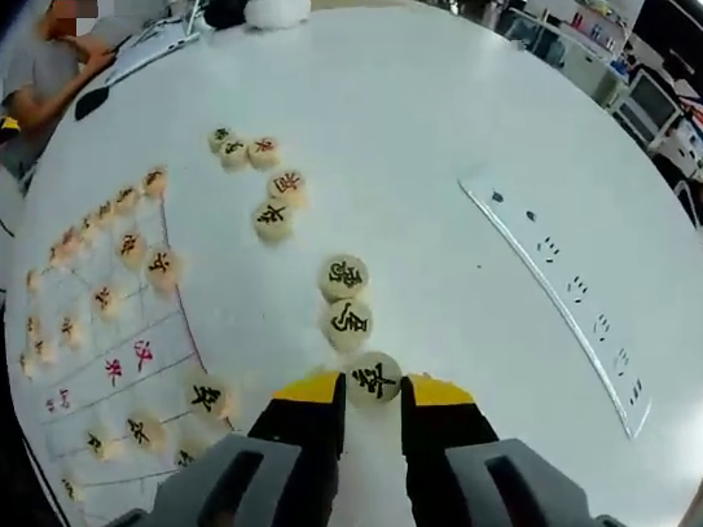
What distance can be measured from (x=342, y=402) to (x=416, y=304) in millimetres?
82

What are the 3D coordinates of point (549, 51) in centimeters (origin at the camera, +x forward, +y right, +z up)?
(201.6, 254.6, 276.8)

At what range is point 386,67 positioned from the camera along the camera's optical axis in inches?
11.33

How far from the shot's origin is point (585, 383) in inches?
5.13

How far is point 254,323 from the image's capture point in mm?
150

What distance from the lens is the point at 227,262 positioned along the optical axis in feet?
0.542

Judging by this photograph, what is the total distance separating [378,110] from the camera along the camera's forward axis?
0.239 m

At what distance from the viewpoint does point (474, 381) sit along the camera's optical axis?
0.138 m

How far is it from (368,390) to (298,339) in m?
0.052

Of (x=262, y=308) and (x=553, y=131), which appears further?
(x=553, y=131)

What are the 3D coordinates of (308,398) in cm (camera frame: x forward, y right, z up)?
(8.5, -1.5, -4.6)

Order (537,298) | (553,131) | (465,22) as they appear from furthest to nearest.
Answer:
(465,22), (553,131), (537,298)

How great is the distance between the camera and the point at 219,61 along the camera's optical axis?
30.5 cm

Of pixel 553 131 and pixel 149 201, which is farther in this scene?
pixel 553 131

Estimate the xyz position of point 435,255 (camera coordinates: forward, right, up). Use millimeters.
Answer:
(173, 55, 5)

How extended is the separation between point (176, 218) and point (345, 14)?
0.596m

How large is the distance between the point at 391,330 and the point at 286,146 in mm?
168

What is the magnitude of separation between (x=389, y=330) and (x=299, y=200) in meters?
0.101

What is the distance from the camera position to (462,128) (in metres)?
0.235

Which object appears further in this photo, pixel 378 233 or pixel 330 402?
pixel 378 233

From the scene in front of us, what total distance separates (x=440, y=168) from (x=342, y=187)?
84 mm

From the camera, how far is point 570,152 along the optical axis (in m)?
0.243

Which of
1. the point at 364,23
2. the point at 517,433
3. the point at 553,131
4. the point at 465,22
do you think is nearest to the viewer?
the point at 517,433
